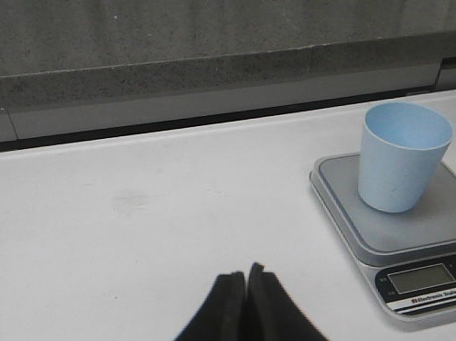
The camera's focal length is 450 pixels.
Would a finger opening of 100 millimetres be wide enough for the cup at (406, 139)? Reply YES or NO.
YES
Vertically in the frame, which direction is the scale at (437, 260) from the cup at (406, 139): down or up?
down
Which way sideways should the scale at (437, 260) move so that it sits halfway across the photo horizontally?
left
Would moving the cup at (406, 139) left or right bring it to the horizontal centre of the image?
left
